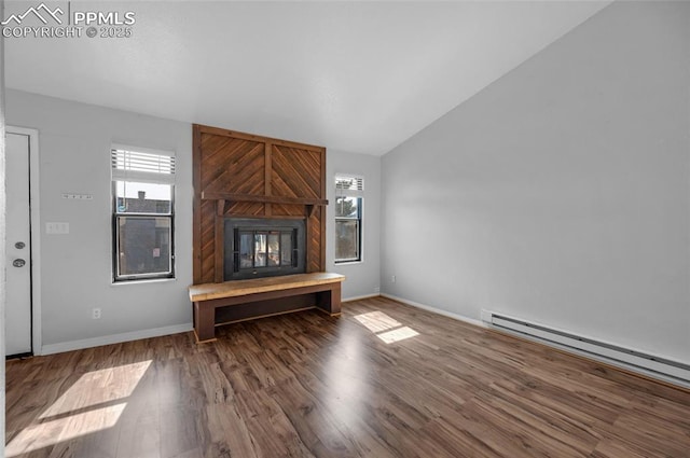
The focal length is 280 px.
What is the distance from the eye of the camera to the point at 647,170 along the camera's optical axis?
2.51m

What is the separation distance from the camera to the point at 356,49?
283 centimetres

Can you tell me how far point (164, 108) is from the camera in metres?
3.25

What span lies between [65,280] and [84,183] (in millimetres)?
1038

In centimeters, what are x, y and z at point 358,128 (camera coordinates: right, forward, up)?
(20, 427, 152)

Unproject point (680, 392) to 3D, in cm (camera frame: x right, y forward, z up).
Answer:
(268, 225, -131)

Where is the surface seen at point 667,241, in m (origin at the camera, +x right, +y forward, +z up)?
(2.77, 2.42, -0.11)

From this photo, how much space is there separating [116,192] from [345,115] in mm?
2942

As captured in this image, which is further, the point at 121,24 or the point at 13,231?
the point at 13,231

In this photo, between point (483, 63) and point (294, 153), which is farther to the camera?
point (294, 153)

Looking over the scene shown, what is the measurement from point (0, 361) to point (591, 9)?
482cm

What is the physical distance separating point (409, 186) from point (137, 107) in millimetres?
3828

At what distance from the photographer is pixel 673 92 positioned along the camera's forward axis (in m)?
2.39

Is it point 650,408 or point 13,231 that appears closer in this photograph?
point 650,408

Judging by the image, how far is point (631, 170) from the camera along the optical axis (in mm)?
2590

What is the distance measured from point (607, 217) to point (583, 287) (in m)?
0.73

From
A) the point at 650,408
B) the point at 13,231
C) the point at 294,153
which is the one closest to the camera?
the point at 650,408

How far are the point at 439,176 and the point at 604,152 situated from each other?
189 cm

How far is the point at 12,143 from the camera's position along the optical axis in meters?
2.75

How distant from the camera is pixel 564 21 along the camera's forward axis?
2.84 metres

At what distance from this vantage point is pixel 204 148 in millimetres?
3664

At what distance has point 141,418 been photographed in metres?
1.92

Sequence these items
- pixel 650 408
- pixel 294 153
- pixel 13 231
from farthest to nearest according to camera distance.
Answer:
pixel 294 153 → pixel 13 231 → pixel 650 408
